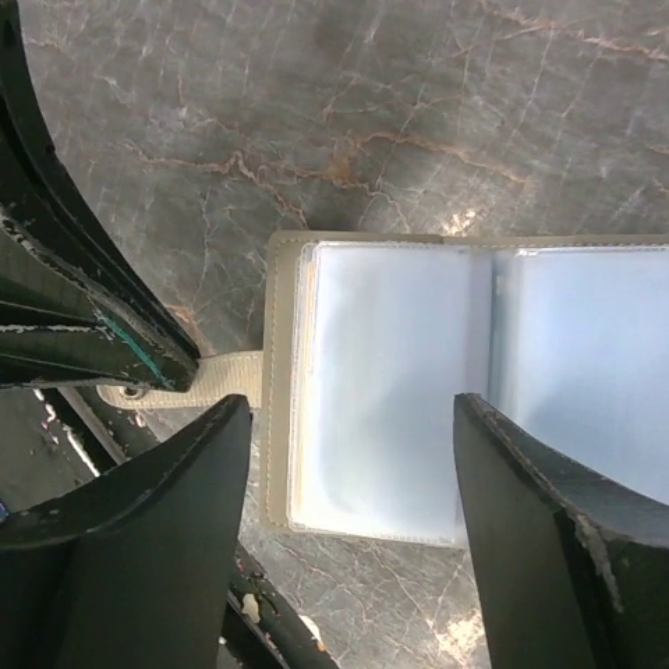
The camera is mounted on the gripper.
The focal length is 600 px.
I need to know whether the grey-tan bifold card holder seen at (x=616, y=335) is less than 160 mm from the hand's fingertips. Yes
